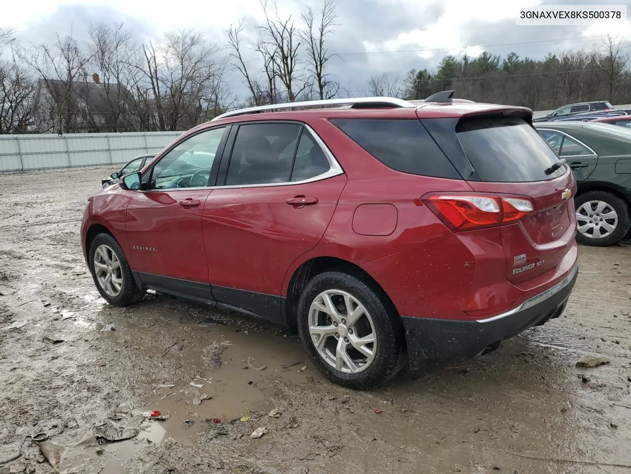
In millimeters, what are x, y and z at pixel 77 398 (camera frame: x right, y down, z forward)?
(-1617, 1095, 3377)

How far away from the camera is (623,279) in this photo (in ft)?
17.3

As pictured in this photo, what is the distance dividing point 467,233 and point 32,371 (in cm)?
336

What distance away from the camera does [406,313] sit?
9.52 ft

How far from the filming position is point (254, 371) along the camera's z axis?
12.0 ft

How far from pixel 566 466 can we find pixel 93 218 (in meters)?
4.64

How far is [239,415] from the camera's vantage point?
3088 mm

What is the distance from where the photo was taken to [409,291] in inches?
112

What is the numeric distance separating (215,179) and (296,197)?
0.95 m

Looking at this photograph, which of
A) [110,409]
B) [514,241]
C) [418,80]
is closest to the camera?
[514,241]

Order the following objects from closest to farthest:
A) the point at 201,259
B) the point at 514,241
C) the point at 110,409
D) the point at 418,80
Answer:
1. the point at 514,241
2. the point at 110,409
3. the point at 201,259
4. the point at 418,80

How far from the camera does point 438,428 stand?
286cm

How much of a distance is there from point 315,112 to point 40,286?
4472mm

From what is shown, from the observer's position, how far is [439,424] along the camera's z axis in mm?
2896

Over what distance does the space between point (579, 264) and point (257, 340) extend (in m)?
4.00

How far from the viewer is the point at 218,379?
3.55 metres

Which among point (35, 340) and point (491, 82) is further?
point (491, 82)

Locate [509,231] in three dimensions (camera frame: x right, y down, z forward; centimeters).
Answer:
(106, -3, 270)

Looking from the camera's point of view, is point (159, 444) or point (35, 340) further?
point (35, 340)

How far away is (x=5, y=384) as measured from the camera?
11.9 feet

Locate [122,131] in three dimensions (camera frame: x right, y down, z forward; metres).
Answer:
(-17.59, -9.61, 45.25)

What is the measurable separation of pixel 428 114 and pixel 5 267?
661cm

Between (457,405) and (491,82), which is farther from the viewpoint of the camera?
(491,82)
